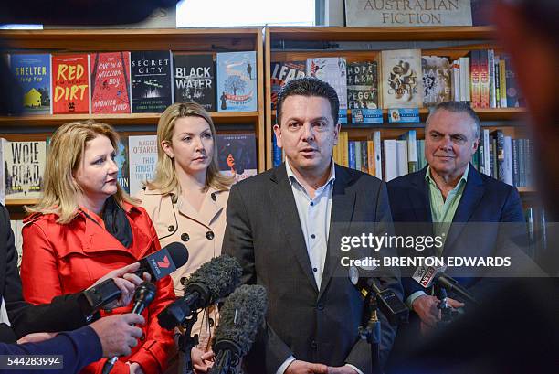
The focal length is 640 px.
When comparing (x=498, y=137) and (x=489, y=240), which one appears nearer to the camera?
(x=489, y=240)

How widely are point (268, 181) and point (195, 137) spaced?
1.64 ft

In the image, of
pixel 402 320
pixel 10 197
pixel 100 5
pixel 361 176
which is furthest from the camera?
pixel 10 197

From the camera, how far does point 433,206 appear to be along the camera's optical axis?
228cm

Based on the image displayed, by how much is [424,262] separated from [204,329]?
2.71ft

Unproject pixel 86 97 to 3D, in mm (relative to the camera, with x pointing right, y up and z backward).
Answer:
(-912, 423, -3012)

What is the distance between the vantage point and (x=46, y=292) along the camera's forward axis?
173cm

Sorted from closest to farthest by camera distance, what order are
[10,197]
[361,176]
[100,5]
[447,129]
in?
[100,5]
[361,176]
[447,129]
[10,197]

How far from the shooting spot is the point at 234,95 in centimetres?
300

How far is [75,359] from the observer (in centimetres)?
114

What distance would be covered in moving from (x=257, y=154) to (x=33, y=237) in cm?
142

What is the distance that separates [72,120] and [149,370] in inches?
62.3

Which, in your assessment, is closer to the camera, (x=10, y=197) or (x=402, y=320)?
(x=402, y=320)

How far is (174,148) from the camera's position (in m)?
2.40

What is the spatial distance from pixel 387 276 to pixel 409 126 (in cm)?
147

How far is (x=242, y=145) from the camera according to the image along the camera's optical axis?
3.00 m

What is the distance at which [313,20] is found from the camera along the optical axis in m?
3.16

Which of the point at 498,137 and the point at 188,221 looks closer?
the point at 188,221

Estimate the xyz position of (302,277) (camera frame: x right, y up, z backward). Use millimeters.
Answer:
(68, -266, -1874)

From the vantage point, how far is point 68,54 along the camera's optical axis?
3.05 m

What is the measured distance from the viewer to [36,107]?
2.95 meters

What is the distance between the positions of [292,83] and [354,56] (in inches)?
48.7

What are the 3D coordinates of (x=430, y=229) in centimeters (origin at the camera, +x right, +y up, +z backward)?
(54, -15, -226)
